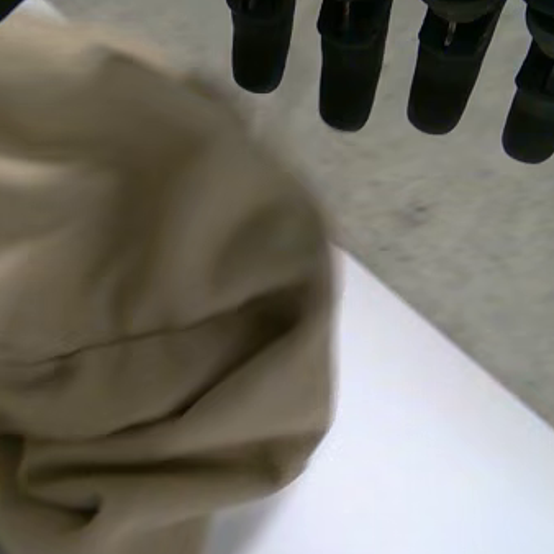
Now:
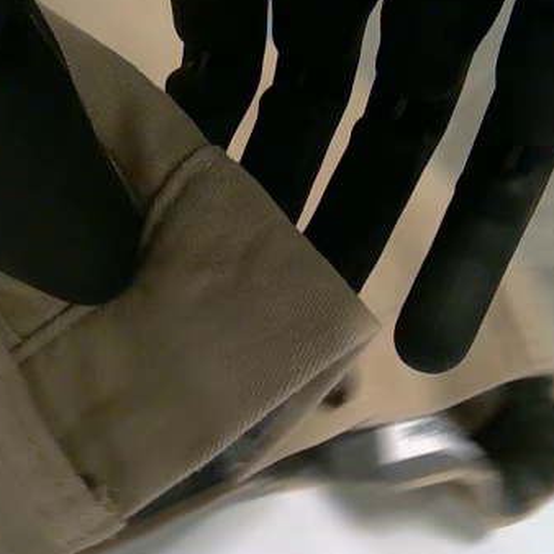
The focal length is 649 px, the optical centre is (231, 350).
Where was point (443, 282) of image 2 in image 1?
moved
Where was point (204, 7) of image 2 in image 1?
out of view
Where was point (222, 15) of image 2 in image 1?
out of view
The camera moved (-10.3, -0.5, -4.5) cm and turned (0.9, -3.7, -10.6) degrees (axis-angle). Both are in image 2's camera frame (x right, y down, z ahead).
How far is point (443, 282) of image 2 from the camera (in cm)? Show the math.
Match in image 1: it moved, so can't triangulate
Depth by eye ≈ 12.1 cm
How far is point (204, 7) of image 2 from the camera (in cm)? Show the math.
Match in image 1: out of view, so can't triangulate
Depth by eye ≈ 12.1 cm
